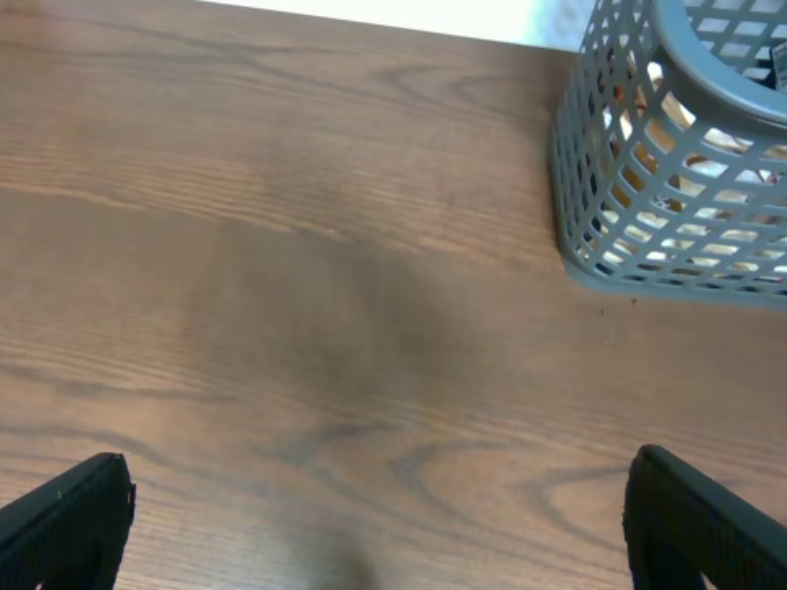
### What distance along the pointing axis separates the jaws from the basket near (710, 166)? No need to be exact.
286 millimeters

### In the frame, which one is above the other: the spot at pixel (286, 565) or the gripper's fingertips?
The gripper's fingertips

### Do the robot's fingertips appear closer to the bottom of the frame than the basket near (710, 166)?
Yes

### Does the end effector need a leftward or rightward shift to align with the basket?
Right

